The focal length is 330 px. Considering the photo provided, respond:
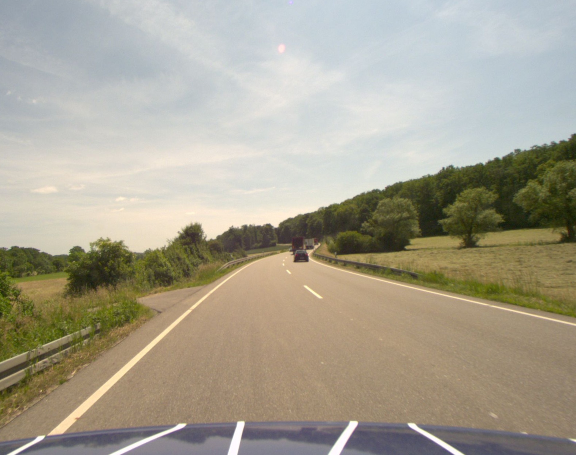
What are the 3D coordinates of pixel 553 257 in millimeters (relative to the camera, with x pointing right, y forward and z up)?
(27489, 39782, -3462)

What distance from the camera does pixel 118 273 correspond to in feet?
56.3

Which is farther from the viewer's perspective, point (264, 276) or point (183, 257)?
point (183, 257)

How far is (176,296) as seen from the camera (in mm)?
12698

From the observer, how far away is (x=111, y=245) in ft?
57.9

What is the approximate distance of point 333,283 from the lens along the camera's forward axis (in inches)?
646

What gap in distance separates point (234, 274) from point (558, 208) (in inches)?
2631

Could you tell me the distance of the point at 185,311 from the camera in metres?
9.16

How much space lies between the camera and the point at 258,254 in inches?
2324

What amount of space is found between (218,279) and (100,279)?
664 centimetres

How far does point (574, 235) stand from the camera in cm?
6486

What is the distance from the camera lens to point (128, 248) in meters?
19.1

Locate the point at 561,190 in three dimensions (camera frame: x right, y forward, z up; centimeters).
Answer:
(4451, 6360, 566)

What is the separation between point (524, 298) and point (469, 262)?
33382 millimetres

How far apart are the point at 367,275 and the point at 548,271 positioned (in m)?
18.2

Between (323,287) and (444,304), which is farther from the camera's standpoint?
(323,287)

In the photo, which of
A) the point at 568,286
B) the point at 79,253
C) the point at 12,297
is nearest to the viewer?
the point at 12,297

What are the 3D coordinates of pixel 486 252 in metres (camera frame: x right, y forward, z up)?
(29.70, 56.38, -4.06)

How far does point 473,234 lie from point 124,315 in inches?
3223

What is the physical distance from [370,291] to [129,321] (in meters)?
9.00

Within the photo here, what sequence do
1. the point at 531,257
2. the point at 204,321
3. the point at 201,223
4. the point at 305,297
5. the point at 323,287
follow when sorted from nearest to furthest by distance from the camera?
the point at 204,321 < the point at 305,297 < the point at 323,287 < the point at 201,223 < the point at 531,257

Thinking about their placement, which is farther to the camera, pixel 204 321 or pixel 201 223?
pixel 201 223

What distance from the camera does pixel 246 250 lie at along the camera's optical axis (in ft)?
230
